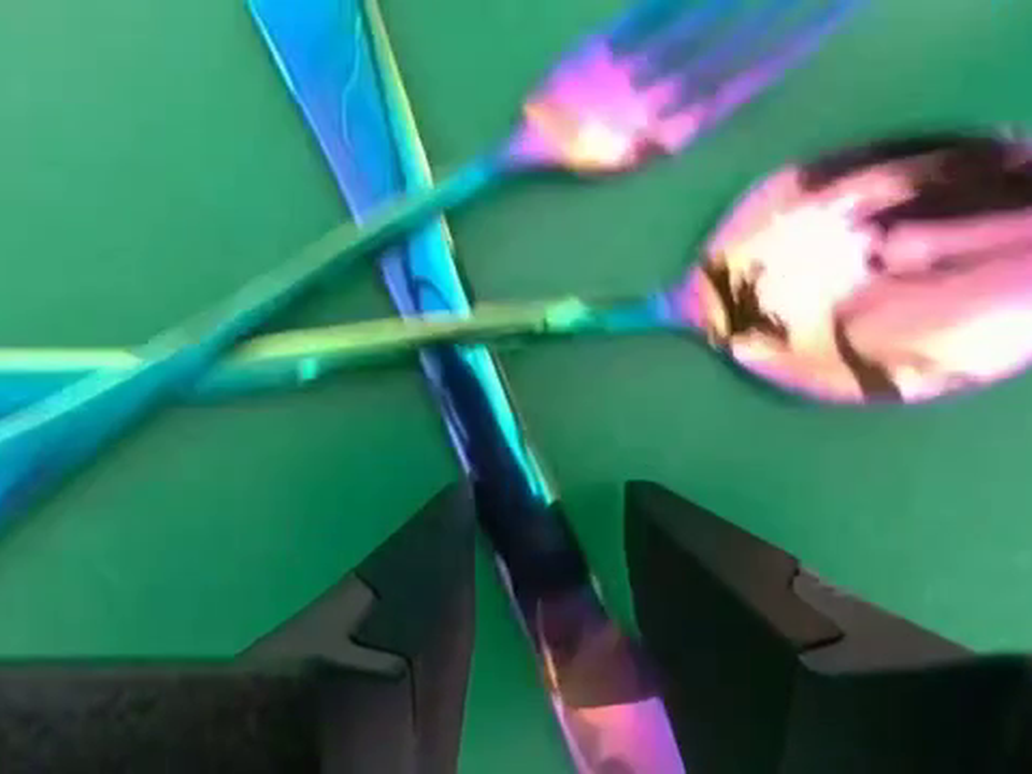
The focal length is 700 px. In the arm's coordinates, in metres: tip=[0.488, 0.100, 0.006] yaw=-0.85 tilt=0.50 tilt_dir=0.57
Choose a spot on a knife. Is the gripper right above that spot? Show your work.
Knife: at (527, 517)
Spot straight below the gripper: (547, 507)
Offset right in the picture ≈ -0.004 m
Offset up in the picture ≈ -0.002 m
Picture right, in the arm's axes = (cos(yaw), sin(yaw)) = (cos(-0.85), sin(-0.85)) = (0.660, -0.751)
Picture up, in the arm's axes = (-sin(yaw), cos(yaw)) = (0.751, 0.660)
Move = offset right · picture right + offset up · picture up = -0.004 · (0.660, -0.751) + (-0.002) · (0.751, 0.660) = (-0.004, 0.002) m
Target = tip + move = (0.488, 0.100) + (-0.004, 0.002) = (0.484, 0.102) m
Distance to move = √((-0.004)² + 0.002²) = 0.004 m
Lined up (within 0.02 m)? 0.004 < 0.02, so yes
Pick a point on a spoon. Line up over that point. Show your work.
Spoon: at (925, 237)
Spot straight below the gripper: (547, 507)
Offset right in the picture ≈ 0.053 m
Offset up in the picture ≈ 0.039 m
Picture right, in the arm's axes = (cos(yaw), sin(yaw)) = (cos(-0.85), sin(-0.85)) = (0.660, -0.751)
Picture up, in the arm's axes = (-sin(yaw), cos(yaw)) = (0.751, 0.660)
Move = offset right · picture right + offset up · picture up = 0.053 · (0.660, -0.751) + 0.039 · (0.751, 0.660) = (0.064, -0.014) m
Target = tip + move = (0.488, 0.100) + (0.064, -0.014) = (0.552, 0.086) m
Distance to move = √(0.064² + (-0.014)²) = 0.066 m
Lined up to begin with (within 0.02 m)? 0.066 ≥ 0.02, so no
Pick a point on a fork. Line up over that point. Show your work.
Fork: at (650, 87)
Spot straight below the gripper: (547, 507)
Offset right in the picture ≈ 0.015 m
Offset up in the picture ≈ 0.068 m
Picture right, in the arm's axes = (cos(yaw), sin(yaw)) = (cos(-0.85), sin(-0.85)) = (0.660, -0.751)
Picture up, in the arm's axes = (-sin(yaw), cos(yaw)) = (0.751, 0.660)
Move = offset right · picture right + offset up · picture up = 0.015 · (0.660, -0.751) + 0.068 · (0.751, 0.660) = (0.061, 0.034) m
Target = tip + move = (0.488, 0.100) + (0.061, 0.034) = (0.549, 0.134) m
Distance to move = √(0.061² + 0.034²) = 0.070 m
Lined up to begin with (within 0.02 m)? 0.070 ≥ 0.02, so no
